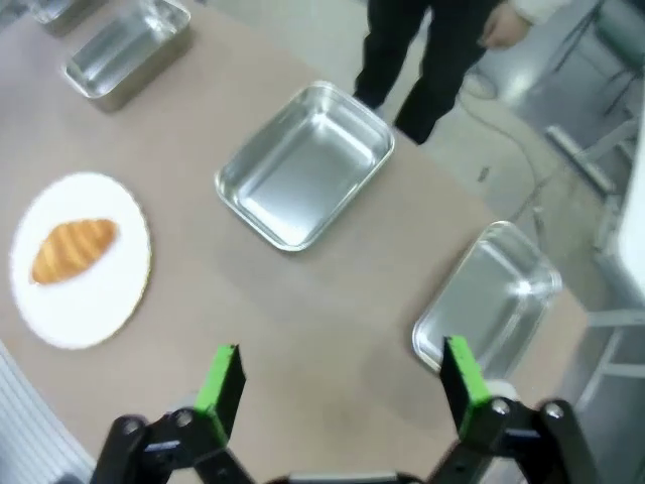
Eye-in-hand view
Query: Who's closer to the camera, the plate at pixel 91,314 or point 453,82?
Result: The plate at pixel 91,314.
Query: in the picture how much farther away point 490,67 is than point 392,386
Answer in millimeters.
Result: 1201 millimetres.
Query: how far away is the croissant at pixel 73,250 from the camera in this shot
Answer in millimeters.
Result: 355 millimetres.
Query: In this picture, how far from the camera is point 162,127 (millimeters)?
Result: 429 millimetres.
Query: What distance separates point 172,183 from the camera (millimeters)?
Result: 416 millimetres.
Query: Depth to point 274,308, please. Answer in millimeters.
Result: 399 millimetres.
